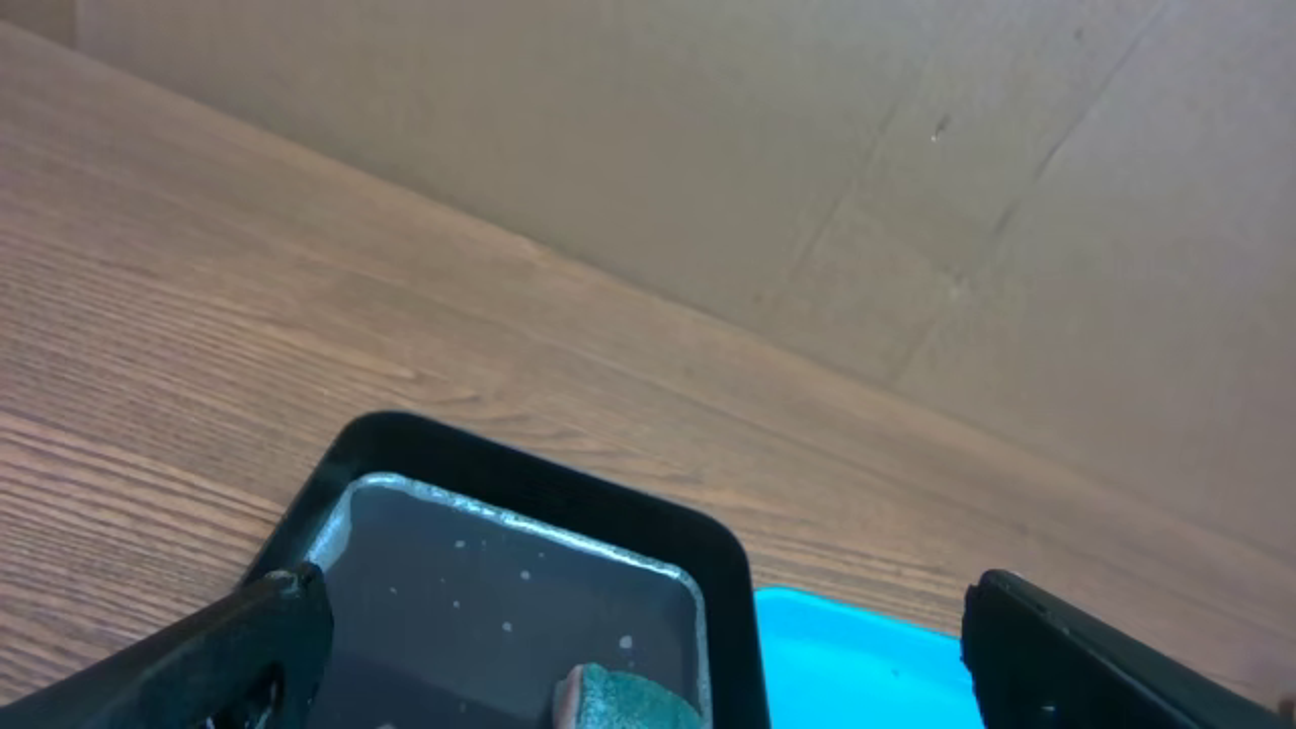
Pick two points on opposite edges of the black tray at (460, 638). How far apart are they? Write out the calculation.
Actual size ≈ 19.6 cm
Edges: (250, 571), (748, 571)
Size in the image = 748 - 250 = 498 px
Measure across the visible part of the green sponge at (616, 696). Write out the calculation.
Actual size ≈ 4.4 cm
Edges: (555, 696), (679, 696)
Size in the image = 679 - 555 = 124 px
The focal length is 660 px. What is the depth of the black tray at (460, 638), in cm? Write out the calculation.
Distance = focal length * actual size / size in the image = 660 * 19.6 / 498 = 26.0 cm
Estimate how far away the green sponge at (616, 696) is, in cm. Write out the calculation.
Distance = focal length * actual size / size in the image = 660 * 4.4 / 124 = 23.4 cm
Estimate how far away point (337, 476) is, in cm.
27.1
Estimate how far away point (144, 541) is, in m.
0.24
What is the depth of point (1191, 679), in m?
0.06
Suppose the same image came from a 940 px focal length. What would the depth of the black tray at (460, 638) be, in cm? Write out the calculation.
Distance = focal length * actual size / size in the image = 940 * 19.6 / 498 = 37.0 cm
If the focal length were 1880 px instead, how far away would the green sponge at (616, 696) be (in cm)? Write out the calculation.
Distance = focal length * actual size / size in the image = 1880 * 4.4 / 124 = 66.7 cm
